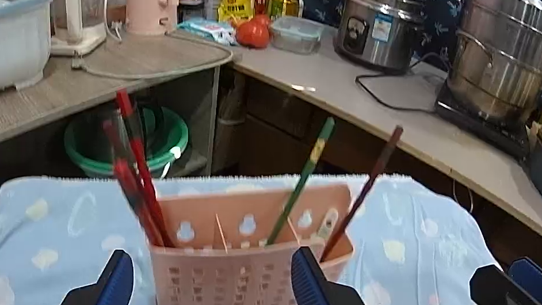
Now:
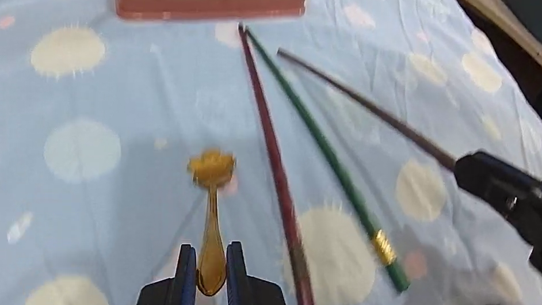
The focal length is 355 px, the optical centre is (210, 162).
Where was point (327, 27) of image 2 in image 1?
out of view
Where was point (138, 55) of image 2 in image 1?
out of view
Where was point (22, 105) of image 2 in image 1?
out of view
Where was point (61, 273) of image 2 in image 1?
out of view
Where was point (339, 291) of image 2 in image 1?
out of view
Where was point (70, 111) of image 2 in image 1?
out of view
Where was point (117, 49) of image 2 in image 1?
out of view
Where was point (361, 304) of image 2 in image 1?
out of view
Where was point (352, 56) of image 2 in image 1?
out of view
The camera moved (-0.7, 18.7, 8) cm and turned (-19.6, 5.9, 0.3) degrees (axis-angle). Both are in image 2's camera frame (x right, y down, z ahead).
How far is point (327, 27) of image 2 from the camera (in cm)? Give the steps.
Match in image 1: out of view, so can't triangulate
Depth by eye: about 31.2 cm
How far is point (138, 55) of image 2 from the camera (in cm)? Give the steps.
Match in image 1: out of view, so can't triangulate
Depth by eye: about 26.2 cm
